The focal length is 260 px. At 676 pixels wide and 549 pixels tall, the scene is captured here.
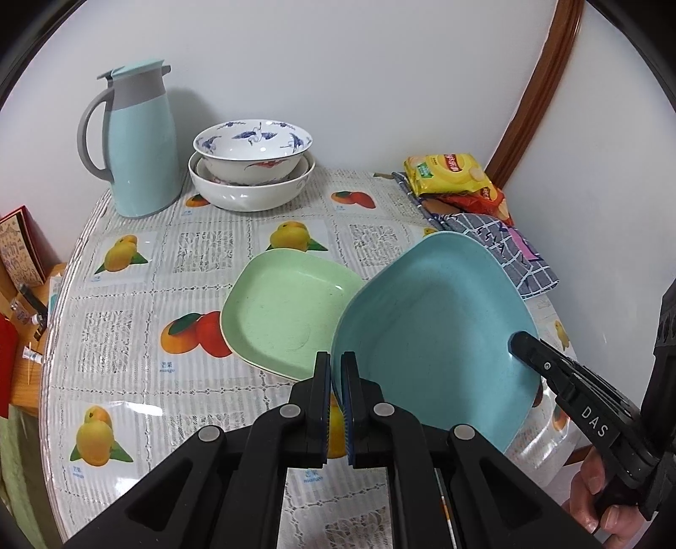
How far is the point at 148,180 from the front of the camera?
27.8 cm

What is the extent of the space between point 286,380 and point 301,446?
0.588ft

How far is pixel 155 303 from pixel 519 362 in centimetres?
35.3

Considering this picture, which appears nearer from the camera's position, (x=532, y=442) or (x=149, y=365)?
(x=149, y=365)

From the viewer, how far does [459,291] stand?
0.165 meters

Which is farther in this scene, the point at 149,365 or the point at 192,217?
the point at 192,217

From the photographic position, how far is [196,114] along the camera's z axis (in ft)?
1.075

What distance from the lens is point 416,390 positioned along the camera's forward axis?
0.464 feet

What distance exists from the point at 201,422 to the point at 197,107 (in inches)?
18.67

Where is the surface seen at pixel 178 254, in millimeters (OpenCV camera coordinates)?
(-199, -51, 289)

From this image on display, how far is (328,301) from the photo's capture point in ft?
0.943

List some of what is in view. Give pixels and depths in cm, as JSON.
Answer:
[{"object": "table", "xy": [127, 380], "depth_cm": 18.9}, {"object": "blue plate", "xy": [435, 338], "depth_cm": 15.4}, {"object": "green plate", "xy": [287, 321], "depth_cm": 26.5}]

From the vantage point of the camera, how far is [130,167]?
0.245m

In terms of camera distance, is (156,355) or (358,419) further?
(156,355)

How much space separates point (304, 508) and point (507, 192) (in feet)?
2.840

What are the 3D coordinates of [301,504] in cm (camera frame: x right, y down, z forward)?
(-2.8, 18.2, 16.9)

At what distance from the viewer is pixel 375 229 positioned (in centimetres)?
39.6

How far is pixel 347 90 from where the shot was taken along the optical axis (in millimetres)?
380
